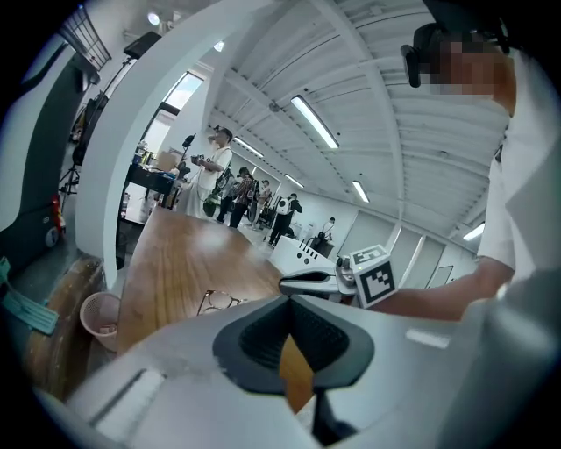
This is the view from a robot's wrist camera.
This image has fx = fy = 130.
* **the surface at (x=368, y=148) observed depth:** 2.14 m
* **the surface at (x=256, y=289) z distance from camera:** 0.44 m
* **camera distance difference the surface at (x=257, y=150) vs the surface at (x=261, y=117):** 1.52 m
* **farthest of the surface at (x=205, y=274) and the surface at (x=254, y=252):** the surface at (x=254, y=252)
* **estimated depth of the surface at (x=293, y=117):** 2.30 m
* **real distance the surface at (x=261, y=117) to the surface at (x=293, y=117):** 0.90 m
